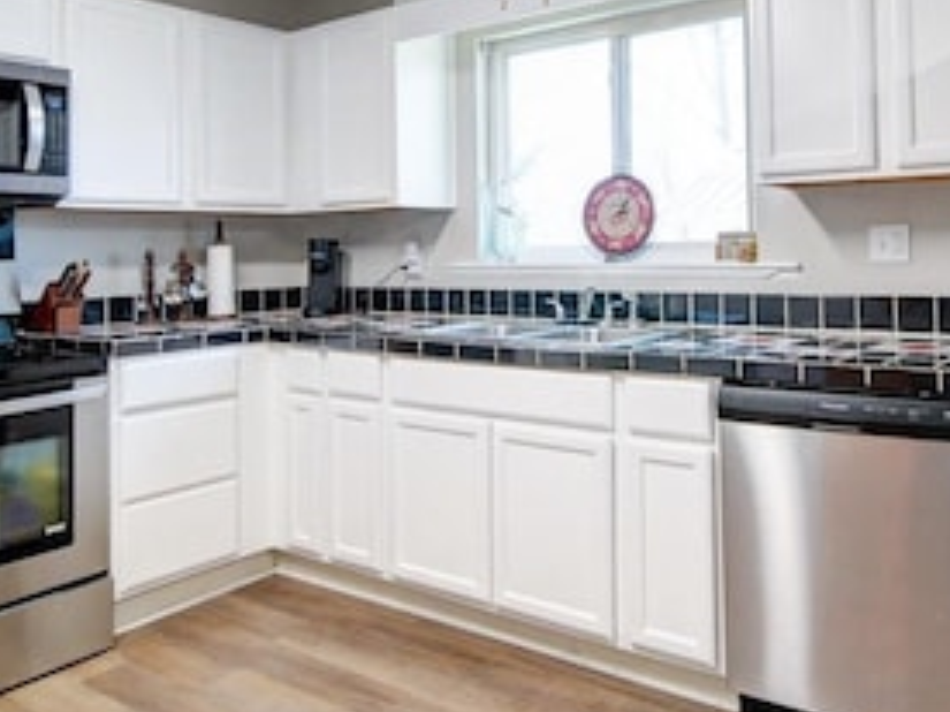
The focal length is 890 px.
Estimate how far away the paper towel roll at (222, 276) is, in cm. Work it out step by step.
Opposite edges: (218, 242), (221, 318)
Actual size: about 31.7 cm
Size in pixels = sqrt((221 - 218)^2 + (318 - 242)^2) = 76 px
Distance = focal length * actual size / size in pixels = 890 * 31.7 / 76 = 371.2 cm
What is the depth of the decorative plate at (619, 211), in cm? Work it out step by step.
Opposite edges: (618, 173), (618, 259)
Actual size: about 30.6 cm
Size in pixels = 259 - 173 = 86 px
Distance = focal length * actual size / size in pixels = 890 * 30.6 / 86 = 316.7 cm
